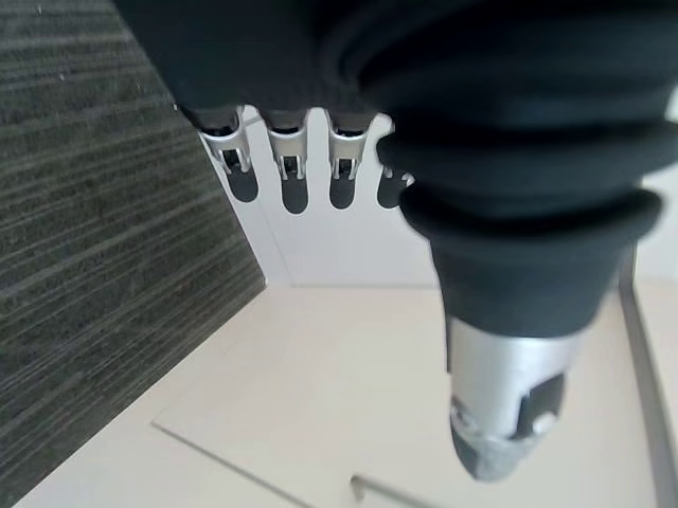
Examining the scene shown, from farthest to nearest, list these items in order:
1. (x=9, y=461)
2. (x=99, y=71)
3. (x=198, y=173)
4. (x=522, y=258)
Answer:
(x=198, y=173), (x=99, y=71), (x=9, y=461), (x=522, y=258)

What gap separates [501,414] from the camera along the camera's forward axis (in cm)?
6.5

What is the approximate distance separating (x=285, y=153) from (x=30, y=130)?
569 mm

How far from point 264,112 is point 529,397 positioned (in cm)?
11.1

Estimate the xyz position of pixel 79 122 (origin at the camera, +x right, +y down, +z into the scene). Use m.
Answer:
(-0.424, -0.242, 0.526)

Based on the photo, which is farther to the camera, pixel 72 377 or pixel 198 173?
pixel 198 173

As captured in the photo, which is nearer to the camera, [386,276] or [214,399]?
[214,399]

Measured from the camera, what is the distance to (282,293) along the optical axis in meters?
0.798

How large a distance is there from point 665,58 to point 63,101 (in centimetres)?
71.0

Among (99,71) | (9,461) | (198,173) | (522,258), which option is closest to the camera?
(522,258)

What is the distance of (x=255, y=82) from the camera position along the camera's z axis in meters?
0.072

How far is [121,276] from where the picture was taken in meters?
0.573

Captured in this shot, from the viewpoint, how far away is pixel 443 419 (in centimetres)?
37.3

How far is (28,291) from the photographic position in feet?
1.551

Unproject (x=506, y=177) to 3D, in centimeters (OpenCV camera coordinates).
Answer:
(2.3, -1.3, 4.5)

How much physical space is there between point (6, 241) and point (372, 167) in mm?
549

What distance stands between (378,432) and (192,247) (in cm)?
52.3

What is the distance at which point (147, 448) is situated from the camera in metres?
0.481

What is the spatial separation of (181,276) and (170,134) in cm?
28.1

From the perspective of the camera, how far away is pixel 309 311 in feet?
2.240

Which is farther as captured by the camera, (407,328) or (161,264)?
(161,264)

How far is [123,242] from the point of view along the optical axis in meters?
0.578

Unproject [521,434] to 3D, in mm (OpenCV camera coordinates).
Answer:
(36, 33, 66)
